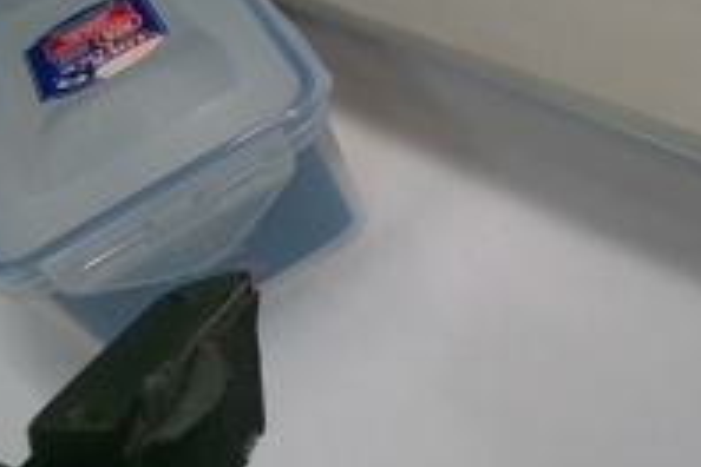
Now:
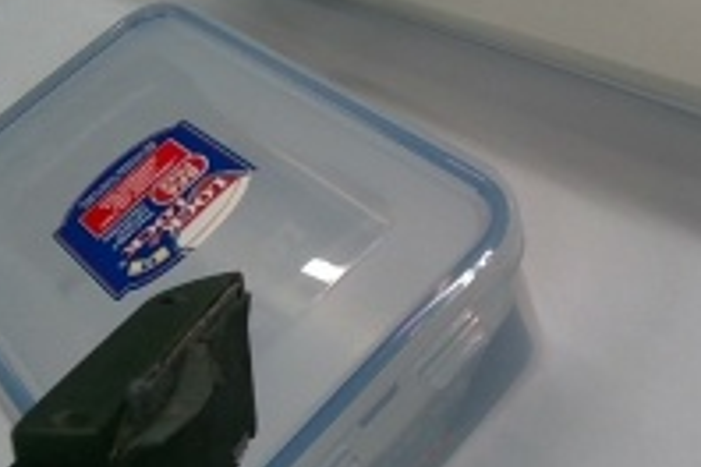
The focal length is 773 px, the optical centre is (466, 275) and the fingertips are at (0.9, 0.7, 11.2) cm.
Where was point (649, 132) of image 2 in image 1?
[602, 157]
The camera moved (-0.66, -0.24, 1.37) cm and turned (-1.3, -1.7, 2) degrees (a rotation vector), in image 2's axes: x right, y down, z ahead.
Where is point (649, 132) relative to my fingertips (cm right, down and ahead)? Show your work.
In image 1: (602, 157)
Lens distortion: small
Without the rotation = (602, 157) rotated by (1.3, 1.7, -2) degrees = (622, 133)
Disparity in x = 622 - 649 = -27 px
Pixels from centre = 622 - 466 = 156 px
Depth = (focal length * move right - pixels from centre * move ahead) / disparity = (773 * (-0.66) - 156 * 1.37) / (-27) = (-510.18 - 213.72) / (-27) = -723.9 / (-27) = 26.8 cm
Right of the camera = (x - centre x) * depth / focal length = (649 - 466) * 26.8 / 773 = 6.3 cm
Down from the camera = (y - centre y) * depth / focal length = (132 - 275) * 26.8 / 773 = -5.0 cm
Offset = (right, down, depth) - fingertips = (6.3, -5.0, 26.8) - (0.9, 0.7, 11.2) = (5.4, -5.7, 15.6) cm
Would closing now pinch that exact spot? no
